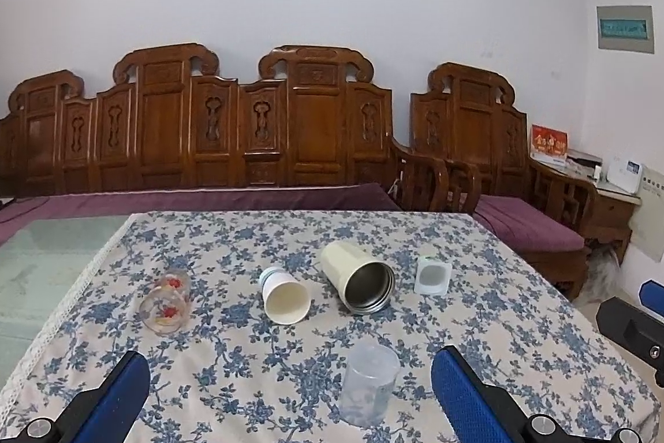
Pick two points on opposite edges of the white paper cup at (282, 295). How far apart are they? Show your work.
Actual span ~ 7.0 cm
Edges: (262, 299), (308, 291)
Span in the image = sqrt((308 - 262)**2 + (299 - 291)**2) = 47 px
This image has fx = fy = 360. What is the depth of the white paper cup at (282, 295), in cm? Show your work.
Distance from the camera = focal length * actual span / span in the image = 360 * 7.0 / 47 = 53.6 cm
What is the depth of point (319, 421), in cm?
36.9
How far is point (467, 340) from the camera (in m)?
0.488
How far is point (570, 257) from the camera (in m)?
1.133
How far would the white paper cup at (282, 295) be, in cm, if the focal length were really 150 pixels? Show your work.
Distance from the camera = focal length * actual span / span in the image = 150 * 7.0 / 47 = 22.3 cm
